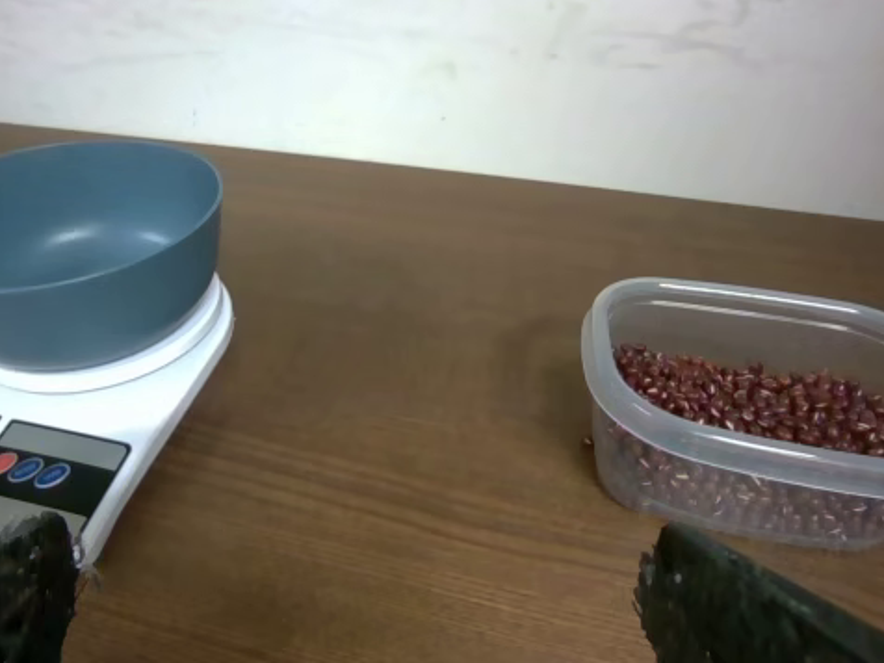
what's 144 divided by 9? it's 16
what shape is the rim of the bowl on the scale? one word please round
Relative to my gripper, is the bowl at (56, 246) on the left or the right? left
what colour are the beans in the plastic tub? dark red
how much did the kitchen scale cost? i can't tell the scale's price from a photo.
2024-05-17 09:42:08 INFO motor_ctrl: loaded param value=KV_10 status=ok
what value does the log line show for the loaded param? KV_10
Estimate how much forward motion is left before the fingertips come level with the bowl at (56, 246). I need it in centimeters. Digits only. 29.7
